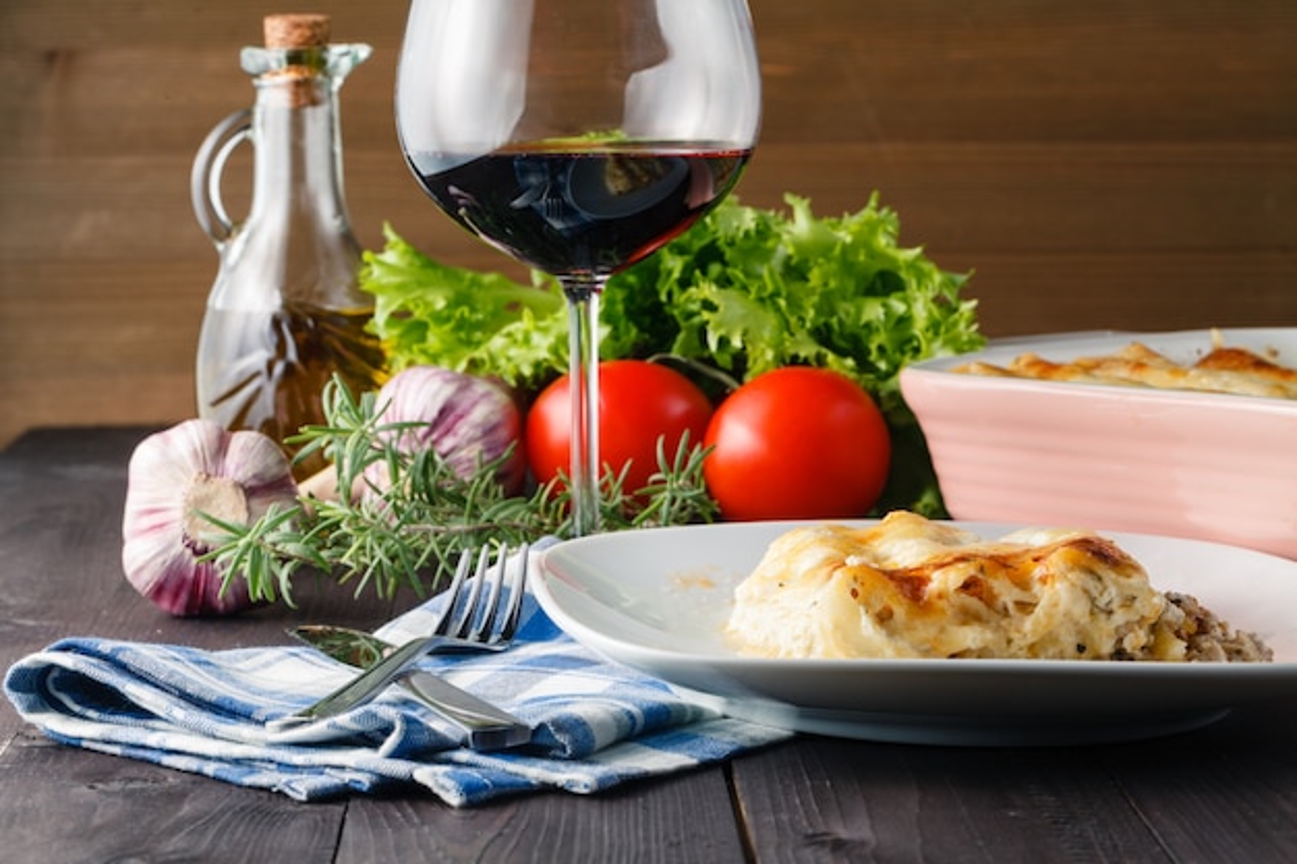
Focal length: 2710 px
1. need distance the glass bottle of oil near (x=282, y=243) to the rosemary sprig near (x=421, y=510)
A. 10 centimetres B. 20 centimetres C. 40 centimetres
B.
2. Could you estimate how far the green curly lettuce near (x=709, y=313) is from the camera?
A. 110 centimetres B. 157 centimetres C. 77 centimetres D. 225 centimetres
A.
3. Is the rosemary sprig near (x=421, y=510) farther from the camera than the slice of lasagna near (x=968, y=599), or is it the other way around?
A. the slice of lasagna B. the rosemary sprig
B.
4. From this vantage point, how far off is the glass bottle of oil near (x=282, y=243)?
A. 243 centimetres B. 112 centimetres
B.
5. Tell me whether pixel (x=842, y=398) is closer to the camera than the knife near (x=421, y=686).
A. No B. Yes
A.
